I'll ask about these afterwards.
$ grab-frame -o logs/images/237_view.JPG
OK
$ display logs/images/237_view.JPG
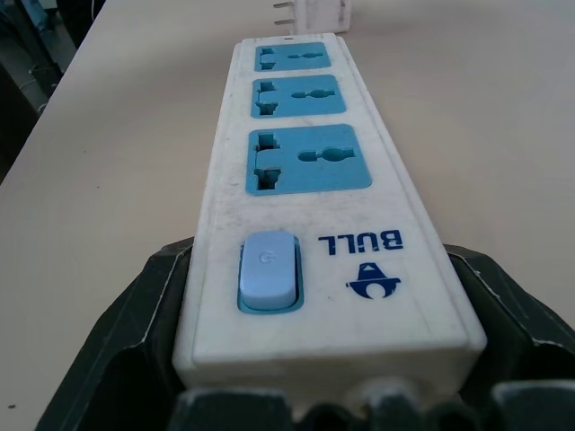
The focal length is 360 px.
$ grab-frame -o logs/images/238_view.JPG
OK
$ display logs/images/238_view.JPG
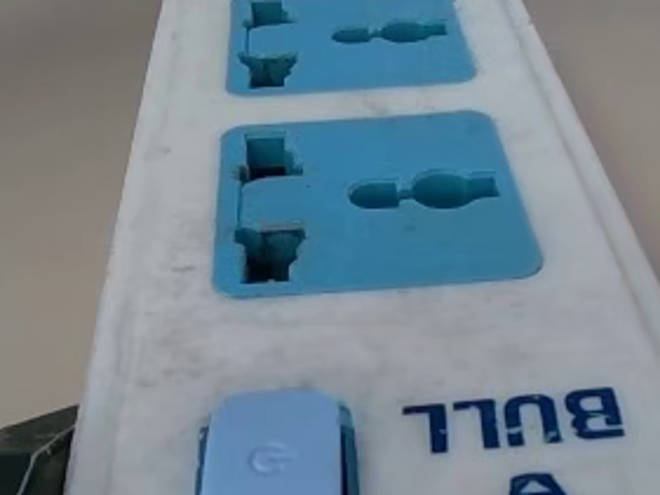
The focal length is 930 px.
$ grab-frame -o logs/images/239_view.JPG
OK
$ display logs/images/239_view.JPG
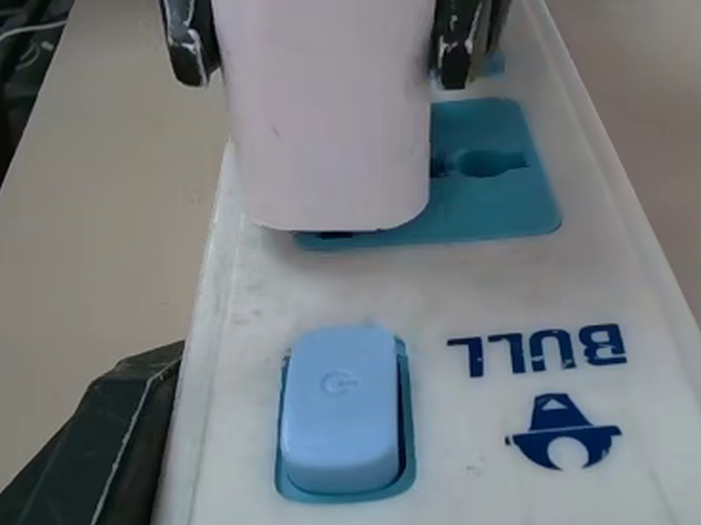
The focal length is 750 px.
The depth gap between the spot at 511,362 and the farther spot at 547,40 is 0.052 metres.
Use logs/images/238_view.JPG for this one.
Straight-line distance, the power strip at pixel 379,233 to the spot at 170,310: 0.023 metres.
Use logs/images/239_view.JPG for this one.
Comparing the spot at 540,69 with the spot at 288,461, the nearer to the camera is the spot at 288,461.
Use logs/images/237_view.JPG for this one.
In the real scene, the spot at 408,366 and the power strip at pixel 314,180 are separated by 0.048 metres, point to point.
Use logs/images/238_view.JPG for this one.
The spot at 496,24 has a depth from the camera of 0.136 metres.
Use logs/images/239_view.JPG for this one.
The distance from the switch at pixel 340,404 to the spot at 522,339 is 0.021 metres.
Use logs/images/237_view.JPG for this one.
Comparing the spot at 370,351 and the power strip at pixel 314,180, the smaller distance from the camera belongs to the spot at 370,351.
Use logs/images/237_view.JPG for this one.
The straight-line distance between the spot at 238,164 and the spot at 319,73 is 0.066 metres.
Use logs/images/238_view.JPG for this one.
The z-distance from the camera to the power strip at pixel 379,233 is 0.095 metres.
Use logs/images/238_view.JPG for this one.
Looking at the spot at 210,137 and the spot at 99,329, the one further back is the spot at 210,137.
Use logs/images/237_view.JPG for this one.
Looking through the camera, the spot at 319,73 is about 0.142 metres away.
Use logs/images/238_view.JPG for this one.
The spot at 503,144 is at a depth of 0.109 metres.
